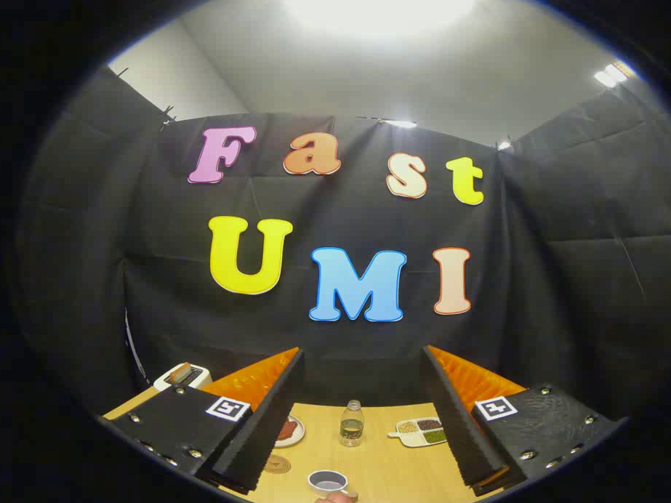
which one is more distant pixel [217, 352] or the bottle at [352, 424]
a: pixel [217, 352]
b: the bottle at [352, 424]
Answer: a
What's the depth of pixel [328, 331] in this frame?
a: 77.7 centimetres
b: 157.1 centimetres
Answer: a
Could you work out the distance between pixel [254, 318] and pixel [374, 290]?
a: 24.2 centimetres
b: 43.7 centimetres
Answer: b
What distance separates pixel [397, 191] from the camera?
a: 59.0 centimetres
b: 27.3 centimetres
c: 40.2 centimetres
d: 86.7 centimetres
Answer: d
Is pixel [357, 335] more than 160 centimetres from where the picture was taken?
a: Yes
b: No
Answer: b
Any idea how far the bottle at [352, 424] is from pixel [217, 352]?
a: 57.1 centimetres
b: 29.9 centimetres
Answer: a
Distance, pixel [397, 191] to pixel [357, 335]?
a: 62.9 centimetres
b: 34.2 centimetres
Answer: a
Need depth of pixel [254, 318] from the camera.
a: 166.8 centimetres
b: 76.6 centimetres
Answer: b
